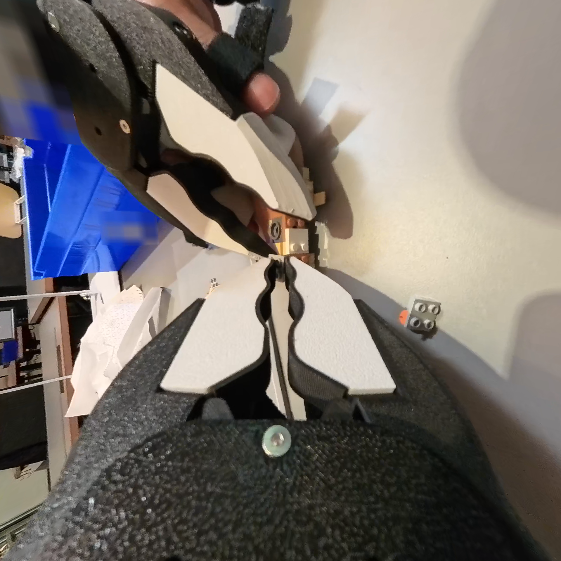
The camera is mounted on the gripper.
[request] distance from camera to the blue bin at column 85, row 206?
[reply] ~23.7 centimeters.
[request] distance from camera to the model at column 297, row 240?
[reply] ~15.0 centimeters.
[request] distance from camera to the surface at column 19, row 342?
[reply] ~276.9 centimeters.
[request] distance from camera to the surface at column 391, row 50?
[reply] ~13.3 centimeters.
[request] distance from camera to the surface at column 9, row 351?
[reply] ~273.0 centimeters.
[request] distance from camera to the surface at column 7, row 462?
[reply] ~191.0 centimeters.
